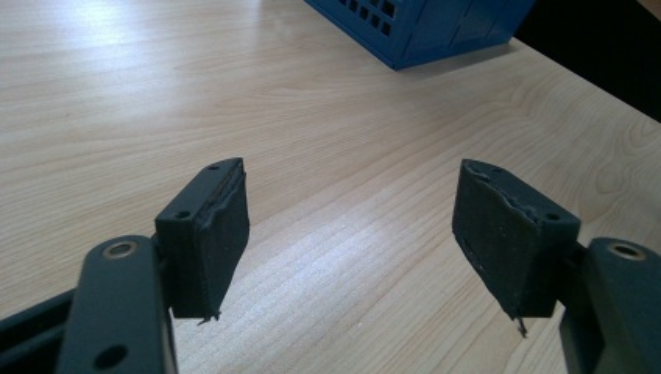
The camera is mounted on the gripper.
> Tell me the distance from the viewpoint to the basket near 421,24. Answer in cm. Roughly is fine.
32 cm
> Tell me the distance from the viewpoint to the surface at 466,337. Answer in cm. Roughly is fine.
18 cm
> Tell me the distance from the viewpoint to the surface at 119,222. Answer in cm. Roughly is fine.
18 cm
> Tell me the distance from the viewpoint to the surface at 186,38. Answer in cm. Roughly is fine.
30 cm
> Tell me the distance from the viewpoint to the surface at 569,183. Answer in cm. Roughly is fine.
29 cm
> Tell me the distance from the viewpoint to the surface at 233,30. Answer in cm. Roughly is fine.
33 cm
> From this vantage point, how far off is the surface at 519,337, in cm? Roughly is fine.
18 cm
